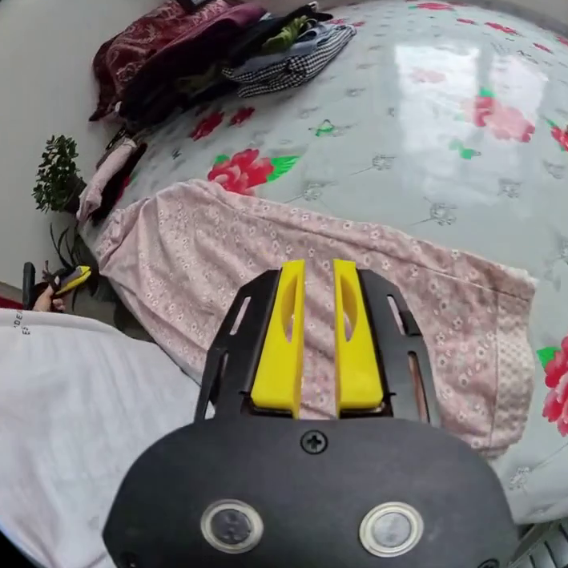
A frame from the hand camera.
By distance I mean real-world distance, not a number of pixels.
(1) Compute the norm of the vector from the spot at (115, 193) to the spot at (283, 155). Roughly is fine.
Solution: About 819 mm
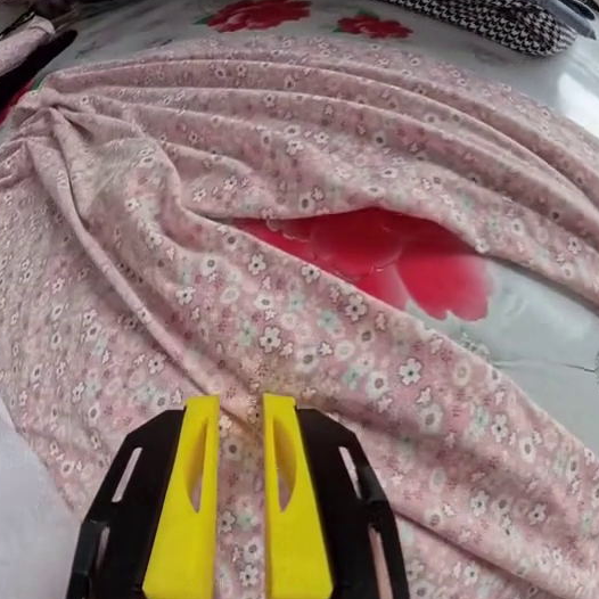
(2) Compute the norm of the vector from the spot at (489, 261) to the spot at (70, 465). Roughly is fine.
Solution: About 288 mm
